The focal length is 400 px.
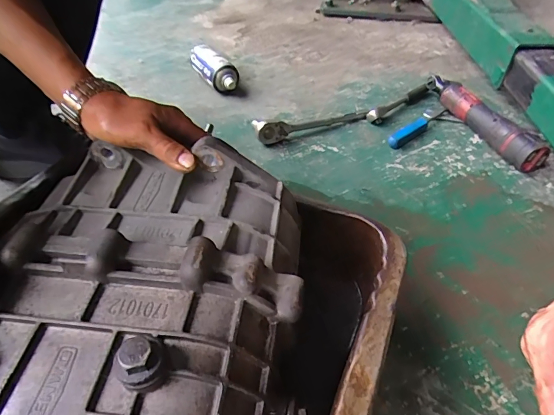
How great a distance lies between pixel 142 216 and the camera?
332 millimetres

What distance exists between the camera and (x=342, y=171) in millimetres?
657

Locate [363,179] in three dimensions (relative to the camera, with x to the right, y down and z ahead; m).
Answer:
(0.140, -0.044, 0.639)

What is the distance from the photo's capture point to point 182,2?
50.93 inches

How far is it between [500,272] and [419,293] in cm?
11.6

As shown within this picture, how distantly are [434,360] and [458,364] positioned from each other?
0.95 inches

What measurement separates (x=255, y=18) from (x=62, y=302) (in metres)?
1.165

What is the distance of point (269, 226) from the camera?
343mm

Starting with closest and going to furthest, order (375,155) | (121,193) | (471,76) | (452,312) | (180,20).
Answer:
(121,193) < (452,312) < (375,155) < (471,76) < (180,20)

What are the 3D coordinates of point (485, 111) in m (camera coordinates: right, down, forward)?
(0.366, -0.168, 0.696)

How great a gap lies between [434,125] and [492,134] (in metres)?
0.109

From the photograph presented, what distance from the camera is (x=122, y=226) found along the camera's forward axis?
1.077 feet

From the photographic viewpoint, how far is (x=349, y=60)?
99.1cm

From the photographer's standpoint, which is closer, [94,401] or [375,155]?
[94,401]

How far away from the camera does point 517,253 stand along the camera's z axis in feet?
1.732

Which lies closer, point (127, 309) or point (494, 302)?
point (127, 309)

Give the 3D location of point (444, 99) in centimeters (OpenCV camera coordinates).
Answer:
(31.5, -20.3, 75.0)

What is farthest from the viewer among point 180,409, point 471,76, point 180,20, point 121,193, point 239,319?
point 180,20

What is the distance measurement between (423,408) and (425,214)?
0.287 meters

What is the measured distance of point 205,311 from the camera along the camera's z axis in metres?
0.272

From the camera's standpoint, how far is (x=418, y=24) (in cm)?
117.9

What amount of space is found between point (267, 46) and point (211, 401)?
39.85 inches

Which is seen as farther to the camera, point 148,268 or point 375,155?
point 375,155
